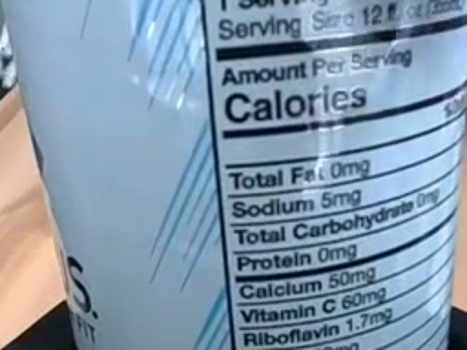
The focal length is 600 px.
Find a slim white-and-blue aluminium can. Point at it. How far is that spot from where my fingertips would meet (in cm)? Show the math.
Where the fingertips would meet: at (275, 323), depth ~ 10.9 cm
Slim white-and-blue aluminium can: at (239, 214), depth ~ 6.0 cm
Ahead = object depth - fingertip depth = 6.0 - 10.9 = -4.9 cm
Right of the fingertips ~ -0.8 cm
Down from the fingertips ~ -1.9 cm
Total distance = sqrt(ahead**2 + right**2 + down**2) = sqrt((-4.9)**2 + (-0.8)**2 + (-1.9)**2) = 5.3 cm
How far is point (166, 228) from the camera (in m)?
0.06
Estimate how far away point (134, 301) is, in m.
0.07
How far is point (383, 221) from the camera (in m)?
0.06
